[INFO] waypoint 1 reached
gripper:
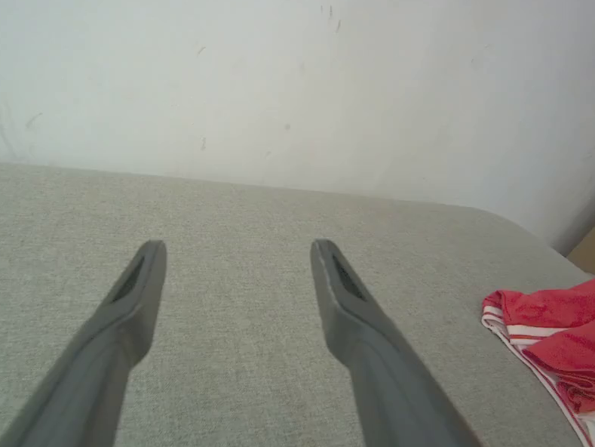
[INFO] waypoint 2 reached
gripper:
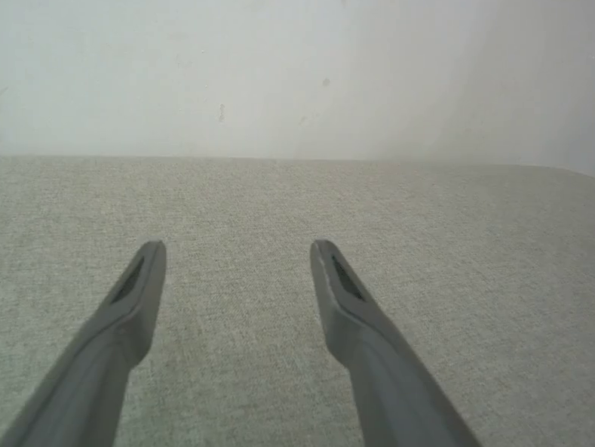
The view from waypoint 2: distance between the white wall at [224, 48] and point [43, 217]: 0.287 meters.
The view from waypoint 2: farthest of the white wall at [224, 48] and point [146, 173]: The white wall at [224, 48].
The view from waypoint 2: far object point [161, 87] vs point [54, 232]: Point [161, 87].
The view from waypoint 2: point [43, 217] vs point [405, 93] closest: Point [43, 217].
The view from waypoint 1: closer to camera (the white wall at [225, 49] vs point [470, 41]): The white wall at [225, 49].
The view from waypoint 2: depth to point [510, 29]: 0.541 meters.
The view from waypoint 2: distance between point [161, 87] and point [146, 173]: 0.182 meters.
